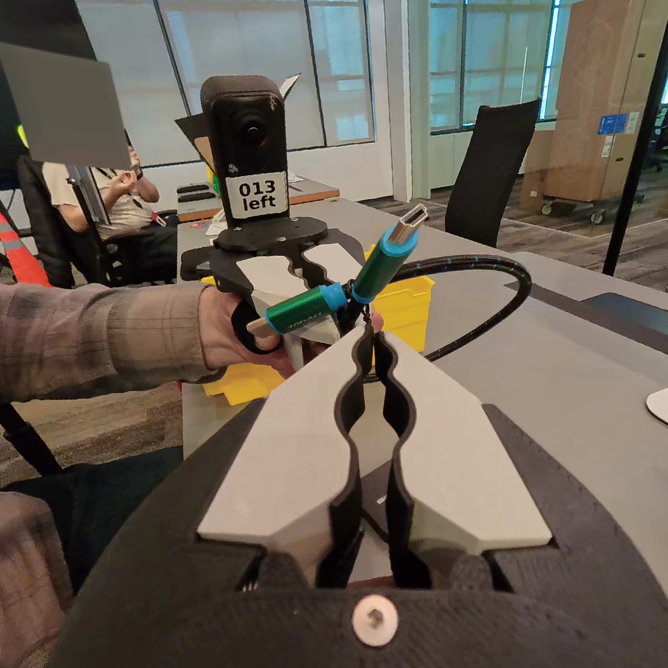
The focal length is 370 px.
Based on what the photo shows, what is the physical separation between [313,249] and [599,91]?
3.985m

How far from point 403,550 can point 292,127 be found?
17.531 ft

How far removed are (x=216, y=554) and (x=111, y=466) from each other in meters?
0.428

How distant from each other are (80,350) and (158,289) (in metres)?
0.083

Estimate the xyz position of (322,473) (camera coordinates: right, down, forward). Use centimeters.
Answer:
(-0.2, 2.9, 7.4)

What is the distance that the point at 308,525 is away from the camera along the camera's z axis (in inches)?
2.54

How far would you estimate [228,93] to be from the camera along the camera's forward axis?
0.725 ft

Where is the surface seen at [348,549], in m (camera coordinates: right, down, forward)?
(0.013, 0.166, 0.268)

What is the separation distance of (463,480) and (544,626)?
2.8cm

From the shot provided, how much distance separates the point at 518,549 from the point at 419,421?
0.115ft

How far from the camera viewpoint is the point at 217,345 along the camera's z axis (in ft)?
1.076

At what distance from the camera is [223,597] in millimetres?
51

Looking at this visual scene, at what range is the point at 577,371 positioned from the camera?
16.43 inches

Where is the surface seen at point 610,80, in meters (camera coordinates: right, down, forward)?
(2.202, -1.971, 2.869)

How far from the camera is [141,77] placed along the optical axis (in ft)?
14.054

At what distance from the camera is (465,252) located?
89.5 cm

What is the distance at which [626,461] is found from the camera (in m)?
0.294

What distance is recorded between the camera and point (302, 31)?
4.568 meters
